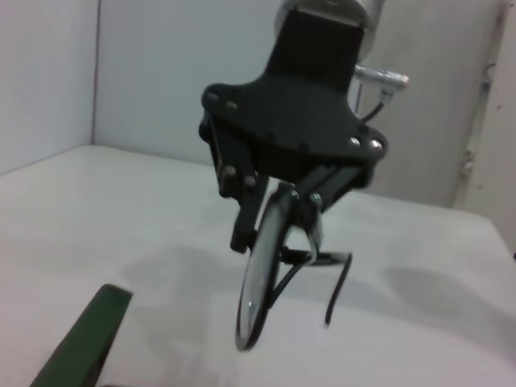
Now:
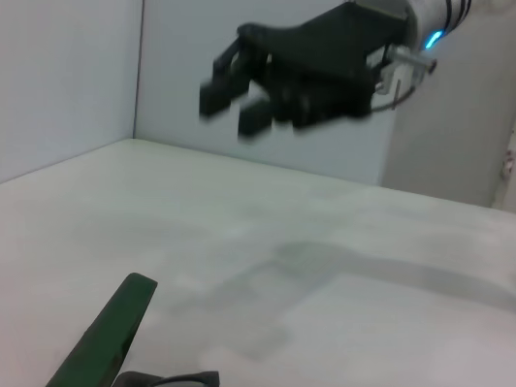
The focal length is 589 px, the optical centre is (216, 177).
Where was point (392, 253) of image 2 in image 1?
[359, 259]
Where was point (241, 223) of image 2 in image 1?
[204, 232]
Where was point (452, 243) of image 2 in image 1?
[419, 248]
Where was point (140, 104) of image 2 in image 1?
[97, 109]
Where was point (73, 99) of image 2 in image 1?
[24, 104]
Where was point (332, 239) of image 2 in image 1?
[298, 246]
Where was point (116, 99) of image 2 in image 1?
[72, 104]
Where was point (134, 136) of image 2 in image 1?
[92, 141]
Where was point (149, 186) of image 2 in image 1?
[108, 195]
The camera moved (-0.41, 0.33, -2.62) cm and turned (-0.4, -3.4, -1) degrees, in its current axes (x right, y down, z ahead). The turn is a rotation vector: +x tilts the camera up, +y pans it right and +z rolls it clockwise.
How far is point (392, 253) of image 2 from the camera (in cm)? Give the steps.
In image 1: (359, 259)
Lens distortion: small
Corrected for the turn = (359, 259) rotated by (0.4, 3.4, 1) degrees = (395, 259)
Shift in y = 259 - 253 = 6 px, too small to triangulate
Depth by eye: about 61.4 cm
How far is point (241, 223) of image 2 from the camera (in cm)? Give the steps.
In image 1: (204, 232)
Lens distortion: small
Corrected for the turn = (204, 232) rotated by (0.4, 3.4, 1) degrees = (238, 228)
Shift in y = 228 - 223 = 5 px, too small to triangulate
Depth by eye: about 64.0 cm
